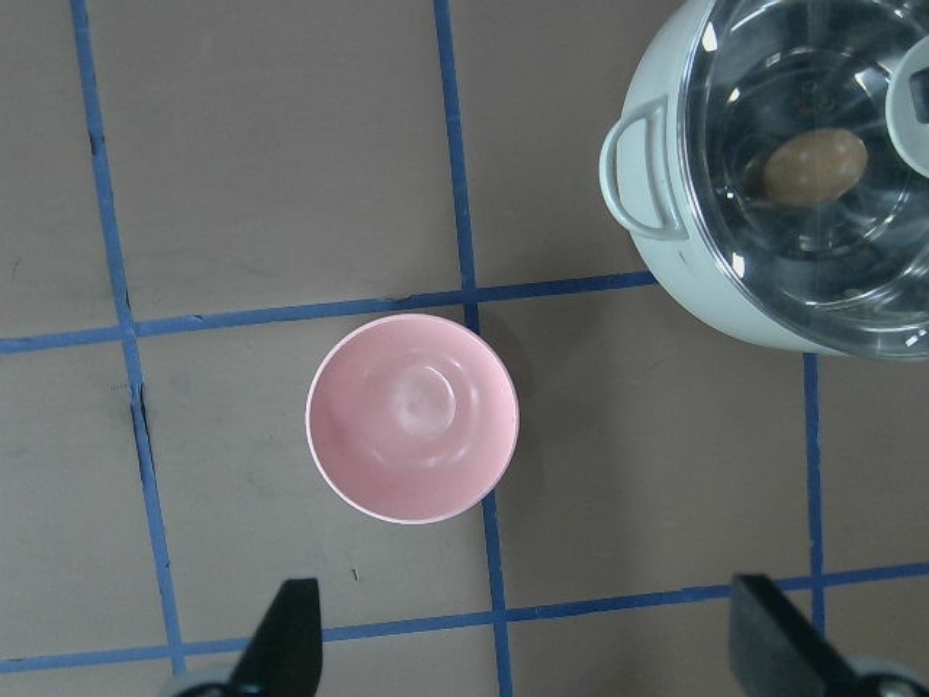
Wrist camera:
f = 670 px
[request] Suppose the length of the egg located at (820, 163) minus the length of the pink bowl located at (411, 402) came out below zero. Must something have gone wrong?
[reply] No
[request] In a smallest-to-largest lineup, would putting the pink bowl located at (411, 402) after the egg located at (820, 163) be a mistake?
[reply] No
